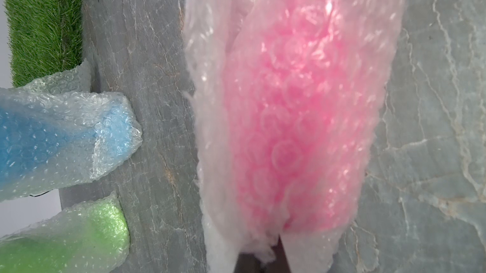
How far ahead, along the approach direction, is the bubble wrap seen at x=30, y=143 from the gripper fingers? Use cm. Number only.
11.8
The bubble wrap seen at x=30, y=143 is to the right of the end effector, true? True or false?
false
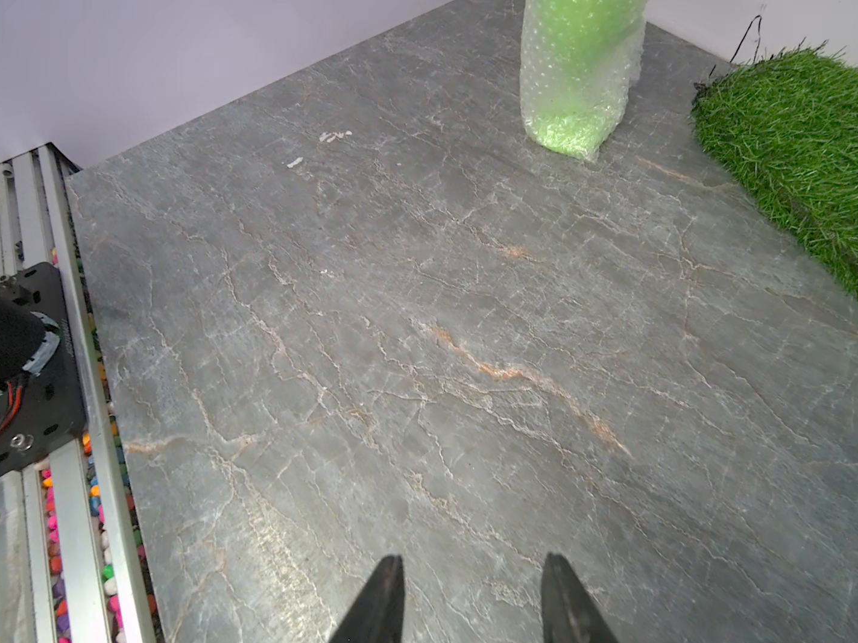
How far ahead, along the approach direction, is the bubble wrap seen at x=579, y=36 from the gripper fingers? Use cm. Number only.
31.5
The bubble wrap is to the right of the end effector, true? True or false?
true
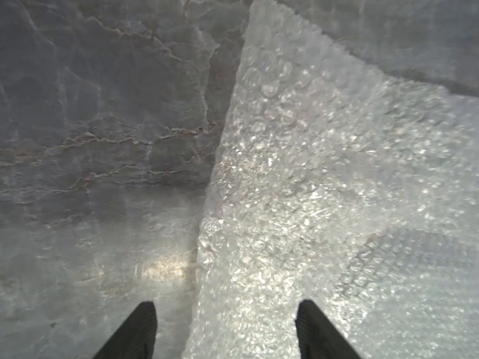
How far ahead, along the approach direction, is the bubble wrap seen at x=378, y=208 from the gripper fingers? Use cm. Number only.
8.6
The bubble wrap seen at x=378, y=208 is to the right of the end effector, true? True or false?
true
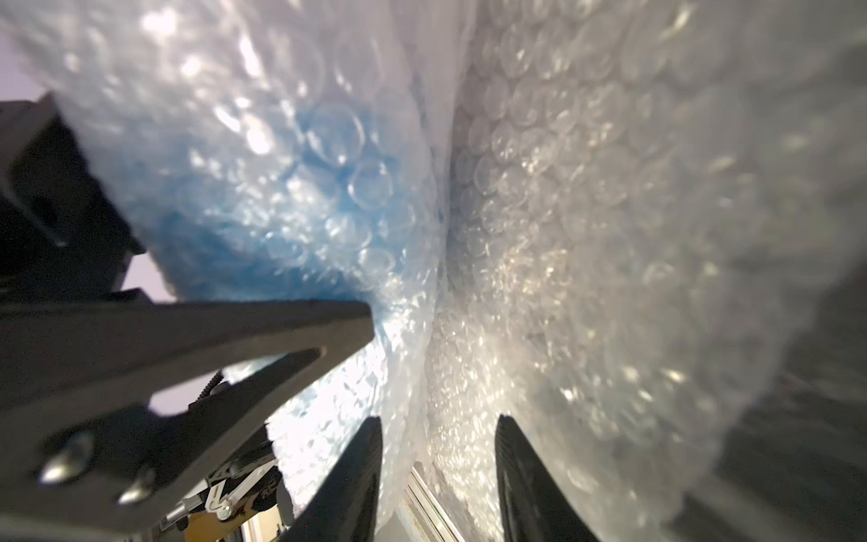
The bubble wrap seen at x=660, y=151 is to the right of the end effector, true? True or false?
true
